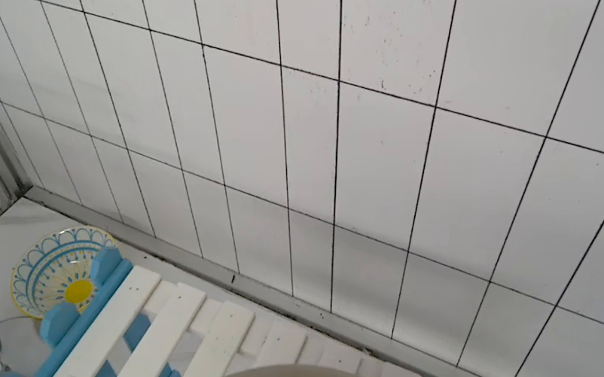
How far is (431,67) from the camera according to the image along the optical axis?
1.164 feet

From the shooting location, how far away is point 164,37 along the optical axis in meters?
0.461

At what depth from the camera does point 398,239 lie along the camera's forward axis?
485mm

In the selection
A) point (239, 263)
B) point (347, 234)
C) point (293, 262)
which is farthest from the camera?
point (239, 263)

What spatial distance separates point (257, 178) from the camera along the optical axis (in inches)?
20.72

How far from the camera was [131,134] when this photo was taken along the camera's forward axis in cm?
58.6

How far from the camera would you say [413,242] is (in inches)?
18.78

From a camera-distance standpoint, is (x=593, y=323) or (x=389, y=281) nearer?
(x=593, y=323)

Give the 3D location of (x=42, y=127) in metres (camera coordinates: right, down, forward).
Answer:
(-0.340, -0.074, 0.671)

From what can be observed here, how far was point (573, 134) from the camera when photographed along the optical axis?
0.335m

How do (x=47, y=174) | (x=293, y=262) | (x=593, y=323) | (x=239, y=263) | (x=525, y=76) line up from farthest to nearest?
(x=47, y=174) → (x=239, y=263) → (x=293, y=262) → (x=593, y=323) → (x=525, y=76)

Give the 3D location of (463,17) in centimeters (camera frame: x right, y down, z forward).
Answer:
(10.3, -10.1, 32.2)

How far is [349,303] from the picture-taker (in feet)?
1.946

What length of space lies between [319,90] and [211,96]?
122 mm

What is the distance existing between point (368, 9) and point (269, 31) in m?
0.088

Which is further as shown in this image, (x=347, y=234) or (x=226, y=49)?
(x=347, y=234)

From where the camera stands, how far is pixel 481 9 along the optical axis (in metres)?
0.314

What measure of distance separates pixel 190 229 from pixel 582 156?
0.470m

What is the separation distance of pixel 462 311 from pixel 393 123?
214 mm

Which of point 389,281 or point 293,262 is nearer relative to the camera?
point 389,281

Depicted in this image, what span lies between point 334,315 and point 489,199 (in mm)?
272

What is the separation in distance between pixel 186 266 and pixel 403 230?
322 millimetres

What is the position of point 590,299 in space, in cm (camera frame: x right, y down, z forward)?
(24.2, 8.7, 41.8)
